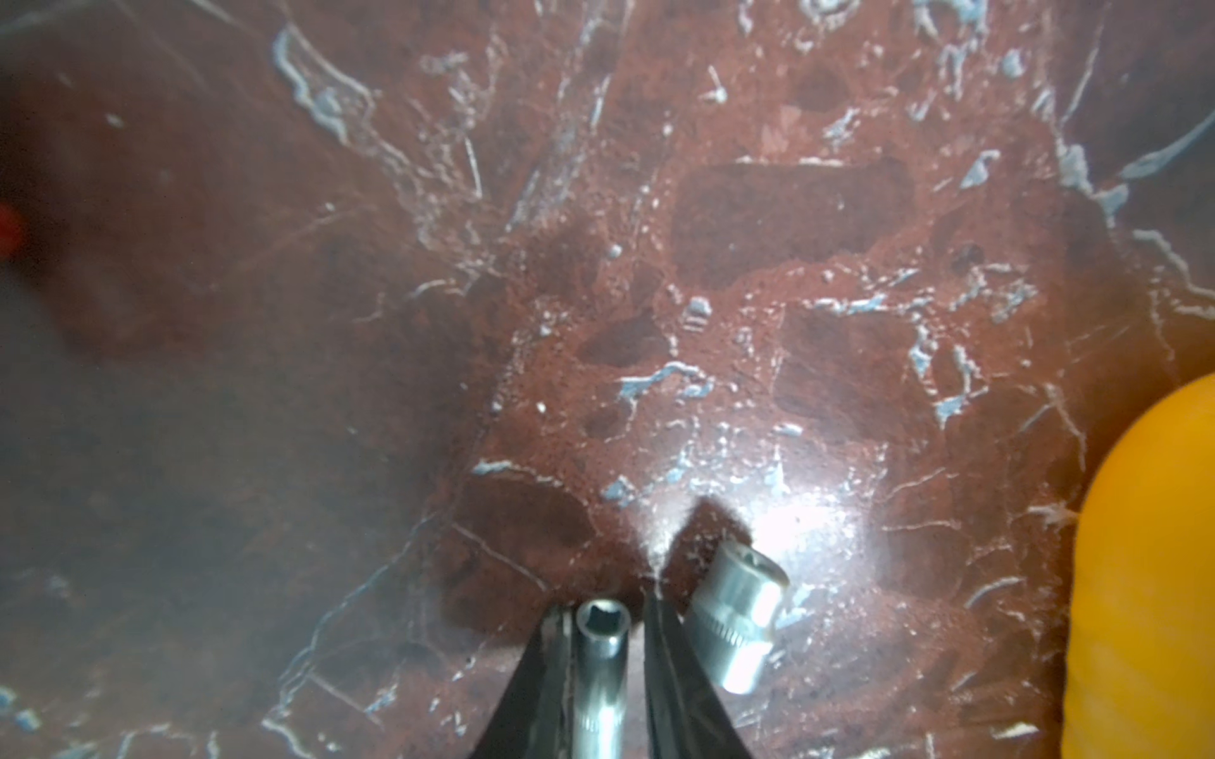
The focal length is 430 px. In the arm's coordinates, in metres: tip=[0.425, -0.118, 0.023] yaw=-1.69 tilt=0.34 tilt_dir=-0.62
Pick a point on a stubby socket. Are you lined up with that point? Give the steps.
Stubby socket: pixel (736, 624)
Going straight down, the gripper lands at: (607, 619)
Gap right in the picture ≈ 0.026 m
Gap up in the picture ≈ 0.003 m
Picture right, in the arm's axes = (cos(yaw), sin(yaw)) = (cos(-1.69), sin(-1.69)) = (-0.119, -0.993)
Picture up, in the arm's axes = (-sin(yaw), cos(yaw)) = (0.993, -0.119)
Move = gap right × picture right + gap up × picture up = 0.026 × (-0.119, -0.993) + 0.003 × (0.993, -0.119) = (0.000, -0.026) m
Goal = tip + move = (0.425, -0.118) + (0.000, -0.026) = (0.425, -0.144) m
Distance to move = √(0.000² + (-0.026)²) = 0.026 m
Lined up (within 0.02 m)? 0.026 ≥ 0.02, so no
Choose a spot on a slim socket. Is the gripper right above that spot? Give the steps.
Slim socket: pixel (598, 658)
Going straight down, the gripper lands at: (607, 619)
Gap right in the picture ≈ -0.003 m
Gap up in the picture ≈ -0.003 m
Picture right, in the arm's axes = (cos(yaw), sin(yaw)) = (cos(-1.69), sin(-1.69)) = (-0.119, -0.993)
Picture up, in the arm's axes = (-sin(yaw), cos(yaw)) = (0.993, -0.119)
Move = gap right × picture right + gap up × picture up = -0.003 × (-0.119, -0.993) + (-0.003) × (0.993, -0.119) = (-0.003, 0.003) m
Goal = tip + move = (0.425, -0.118) + (-0.003, 0.003) = (0.422, -0.115) m
Distance to move = √((-0.003)² + 0.003²) = 0.004 m
Lined up (within 0.02 m)? 0.004 < 0.02, so yes
